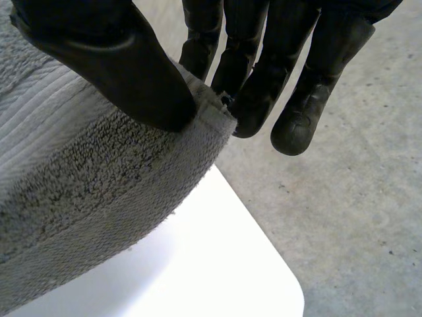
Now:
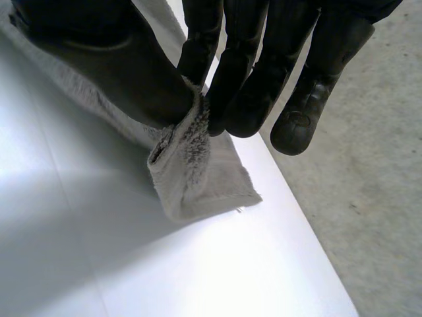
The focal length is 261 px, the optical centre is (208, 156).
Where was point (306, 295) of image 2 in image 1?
[238, 281]
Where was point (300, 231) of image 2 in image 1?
[234, 218]
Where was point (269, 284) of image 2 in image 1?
[192, 281]
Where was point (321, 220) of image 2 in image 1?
[257, 203]
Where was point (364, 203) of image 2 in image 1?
[291, 181]
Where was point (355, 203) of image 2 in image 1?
[284, 183]
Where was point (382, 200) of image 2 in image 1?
[306, 176]
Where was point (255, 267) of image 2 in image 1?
[175, 267]
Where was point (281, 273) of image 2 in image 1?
[209, 266]
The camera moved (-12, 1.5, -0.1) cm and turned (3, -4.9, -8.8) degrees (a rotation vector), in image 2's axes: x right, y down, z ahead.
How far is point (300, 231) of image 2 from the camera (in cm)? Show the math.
Same point in image 1: (234, 218)
Lens distortion: small
Without the rotation = (234, 218) rotated by (-3, 4.9, 8.8) degrees = (246, 238)
Disparity in x = 246 - 300 = -54 px
Pixels from centre = 246 - 208 = 38 px
Depth = (focal length × move right - pixels from centre × move ahead) / disparity = (261 × (-12) - 38 × (-0.1)) / (-54) = (-3132 - (-3.8)) / (-54) = -3128.2 / (-54) = 57.9 cm
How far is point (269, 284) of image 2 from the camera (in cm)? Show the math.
Same point in image 1: (192, 281)
Lens distortion: small
Without the rotation = (192, 281) rotated by (-3, 4.9, 8.8) degrees = (194, 295)
Disparity in x = 194 - 269 = -75 px
Pixels from centre = 194 - 208 = -14 px
Depth = (focal length × move right - pixels from centre × move ahead) / disparity = (261 × (-12) - (-14) × (-0.1)) / (-75) = (-3132 - 1.4) / (-75) = -3133.4 / (-75) = 41.8 cm
